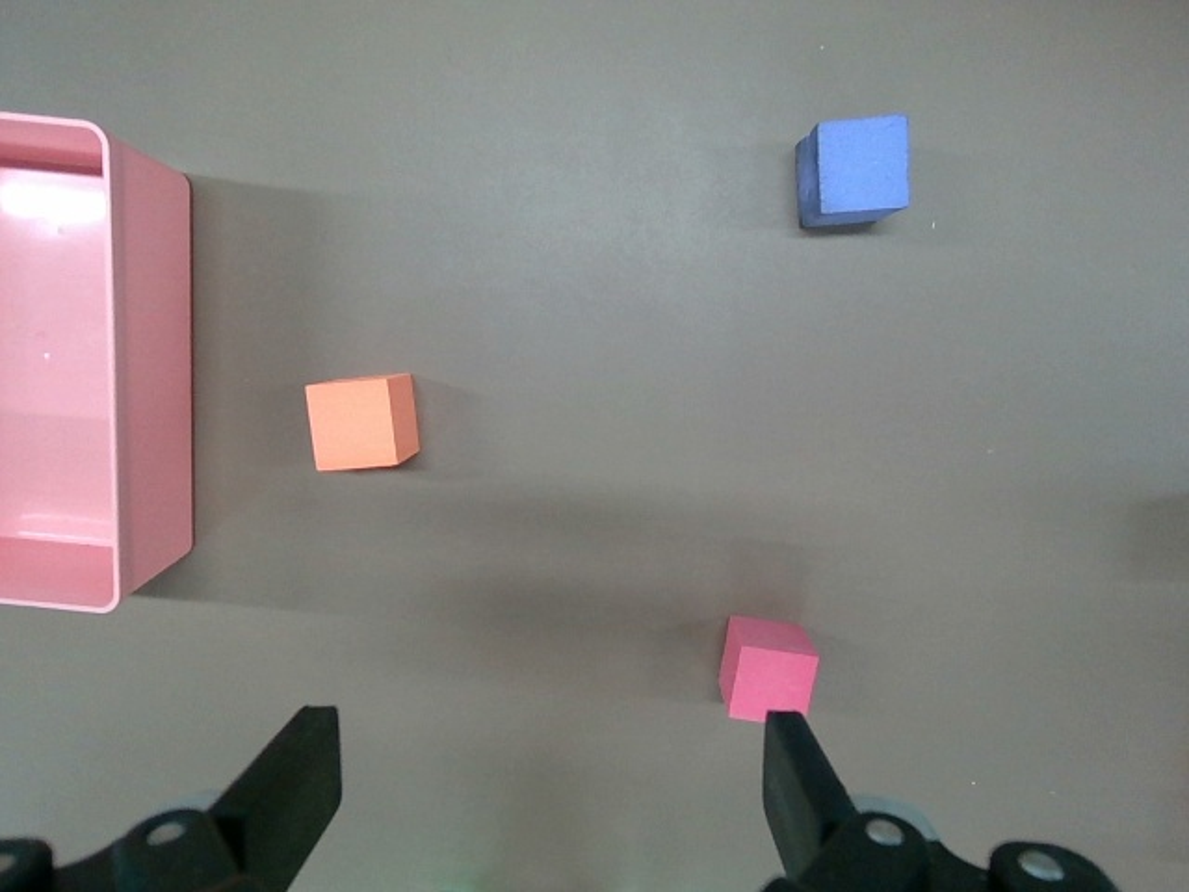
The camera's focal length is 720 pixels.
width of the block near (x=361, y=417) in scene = 2.9 inches
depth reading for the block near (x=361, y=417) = 19.8 inches
